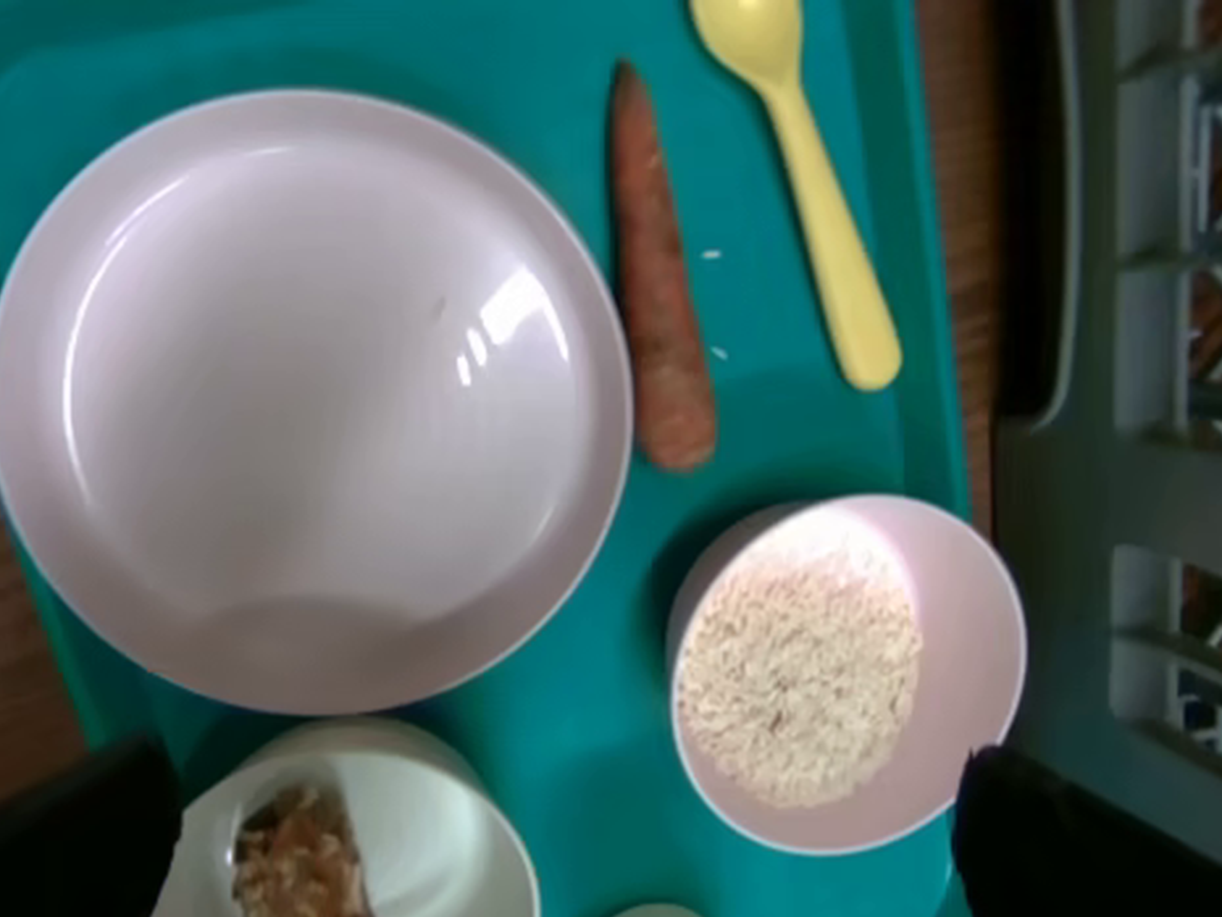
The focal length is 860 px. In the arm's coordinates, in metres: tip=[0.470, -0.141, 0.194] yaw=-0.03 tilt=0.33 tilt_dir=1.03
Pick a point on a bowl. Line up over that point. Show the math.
Bowl: pixel (308, 379)
Spot straight below the gripper: (470, 481)
Offset right in the image ≈ -0.050 m
Offset up in the image ≈ 0.034 m
Image right, in the arm's axes = (cos(yaw), sin(yaw)) = (cos(-0.03), sin(-0.03)) = (1.000, -0.030)
Image up, in the arm's axes = (-sin(yaw), cos(yaw)) = (0.030, 1.000)
Move = offset right * image right + offset up * image up = -0.050 * (1.000, -0.030) + 0.034 * (0.030, 1.000) = (-0.049, 0.036) m
Goal = tip + move = (0.470, -0.141) + (-0.049, 0.036) = (0.421, -0.105) m
Distance to move = sqrt((-0.049)^2 + 0.036^2) = 0.061 m
Lined up before moving (within 0.02 m)? 0.061 >= 0.02, so no
